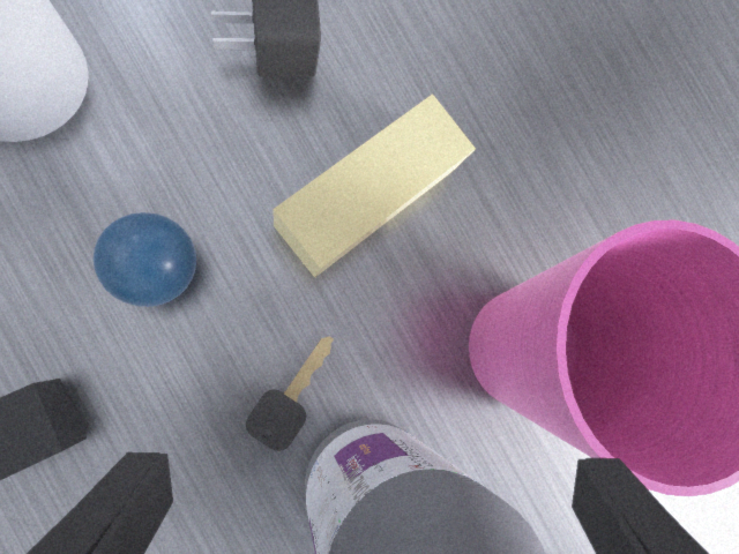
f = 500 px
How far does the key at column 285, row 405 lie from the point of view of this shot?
9.2 in
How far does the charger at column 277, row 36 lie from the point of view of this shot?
8.7 in
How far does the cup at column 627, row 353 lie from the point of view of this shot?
9.1 in
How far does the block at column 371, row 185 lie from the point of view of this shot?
8.8 in
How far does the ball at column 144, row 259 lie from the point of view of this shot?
7.7 in
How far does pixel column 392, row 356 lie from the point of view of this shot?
9.8 in
